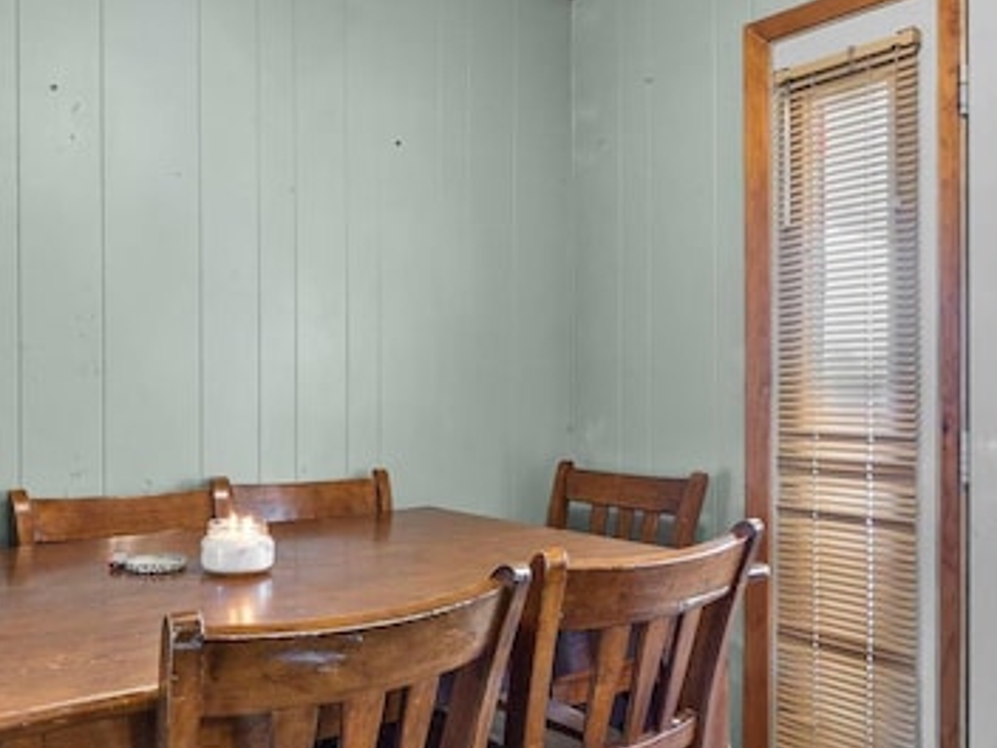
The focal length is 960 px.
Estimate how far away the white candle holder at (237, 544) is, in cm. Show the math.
Edge pixels: (199, 544), (275, 544)
True span ≈ 14.0 cm
Apparent span = 275 - 199 = 76 px
Distance from the camera = focal length × true span / apparent span = 960 × 14.0 / 76 = 176.8 cm
